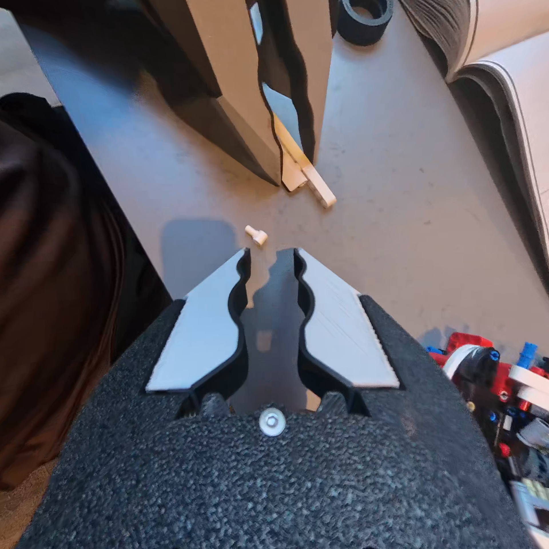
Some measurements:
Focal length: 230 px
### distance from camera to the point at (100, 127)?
roughly 156 mm

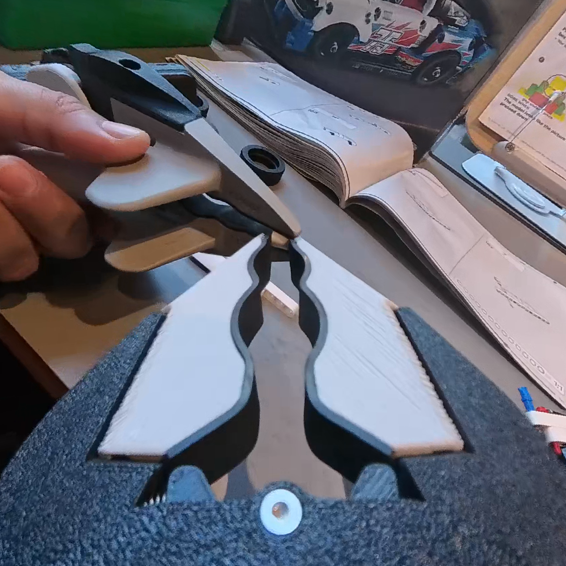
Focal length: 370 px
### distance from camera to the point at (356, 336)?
roughly 88 mm

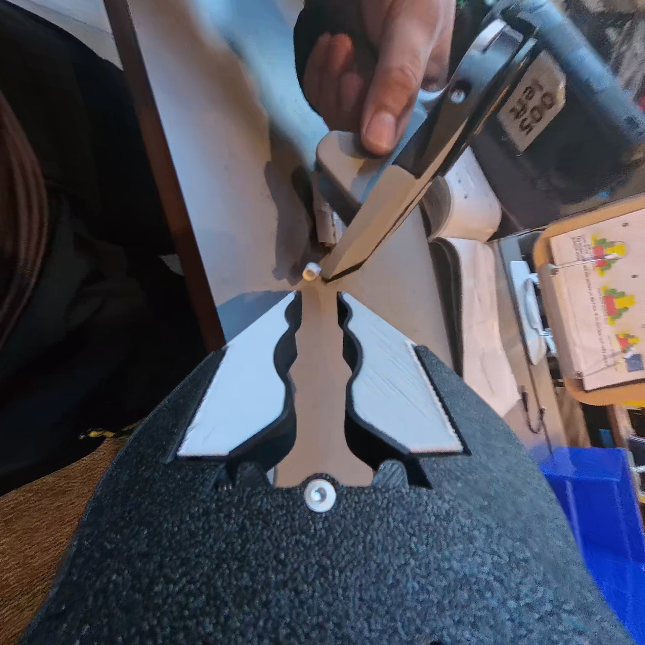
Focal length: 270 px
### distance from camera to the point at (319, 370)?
roughly 186 mm

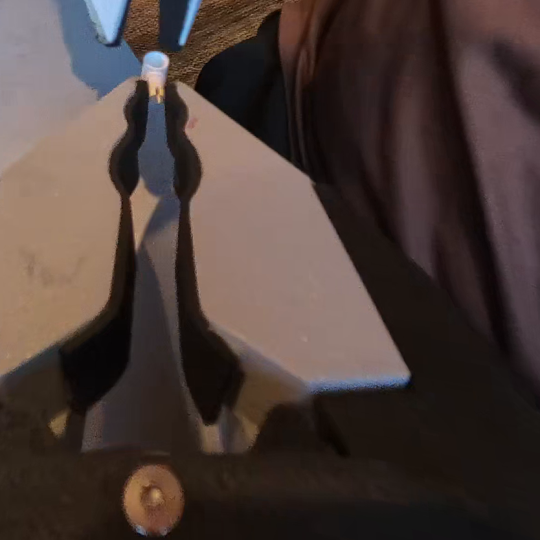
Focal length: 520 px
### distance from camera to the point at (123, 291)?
roughly 76 mm

